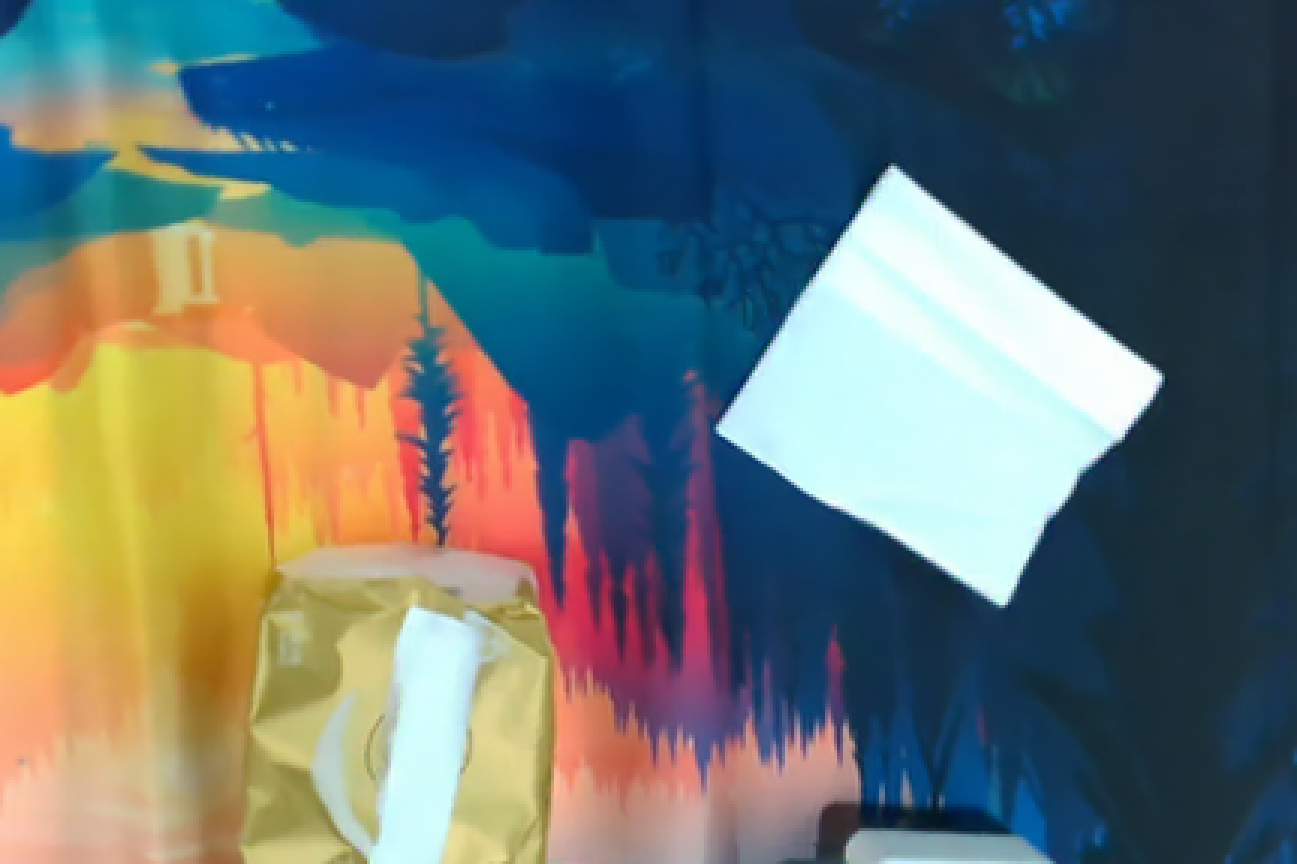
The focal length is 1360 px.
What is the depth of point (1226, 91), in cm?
52.2
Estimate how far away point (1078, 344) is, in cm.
52.3
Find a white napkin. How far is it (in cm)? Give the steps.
Pixel: (937, 401)
Opposite edges: (801, 296), (1074, 489)
Span in the image = √((1074 − 801)² + (489 − 296)²) = 334 px
True span ≈ 13.1 cm
Distance = focal length × true span / span in the image = 1360 × 13.1 / 334 = 53.3 cm
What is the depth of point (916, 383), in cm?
51.3
